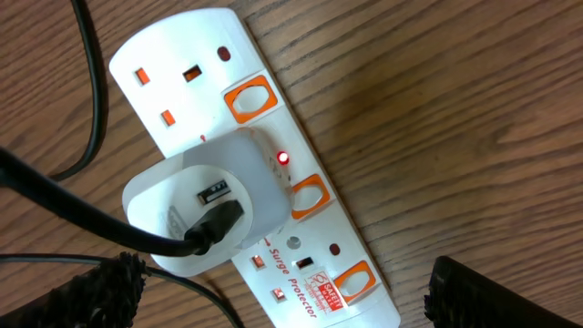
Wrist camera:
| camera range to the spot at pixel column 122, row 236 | 6.8cm |
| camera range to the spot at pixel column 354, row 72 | 15.4cm |
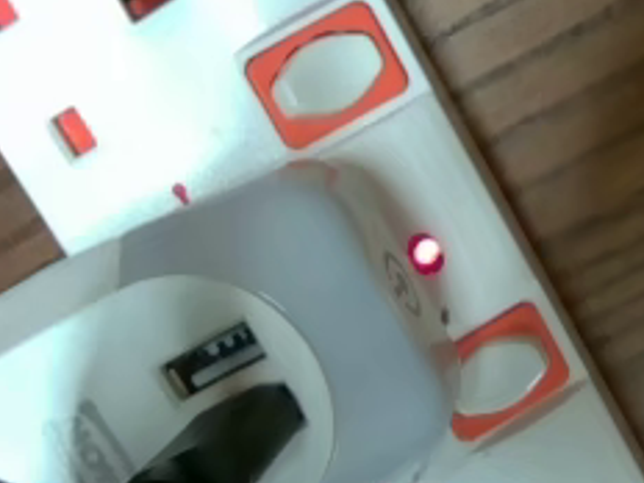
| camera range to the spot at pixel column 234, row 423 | 10.5cm |
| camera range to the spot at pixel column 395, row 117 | 14.1cm |
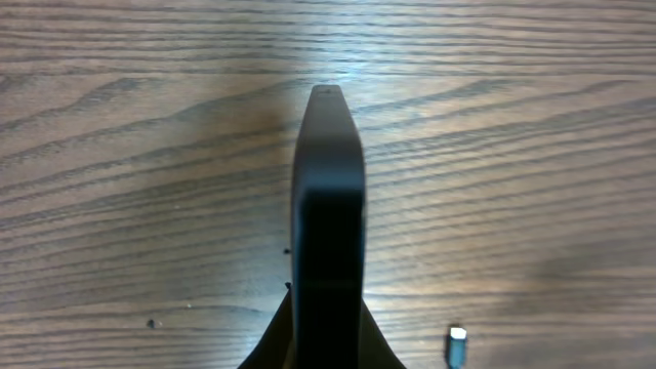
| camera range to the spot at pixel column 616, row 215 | 20.8cm |
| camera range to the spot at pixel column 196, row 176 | 17.1cm |
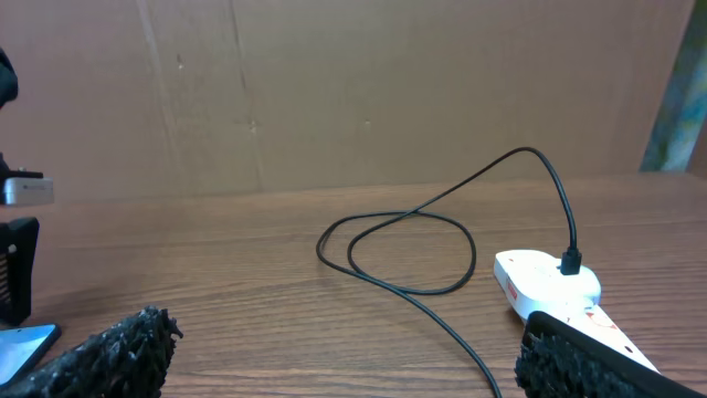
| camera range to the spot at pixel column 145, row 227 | 56.3cm |
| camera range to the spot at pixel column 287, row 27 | 53.1cm |
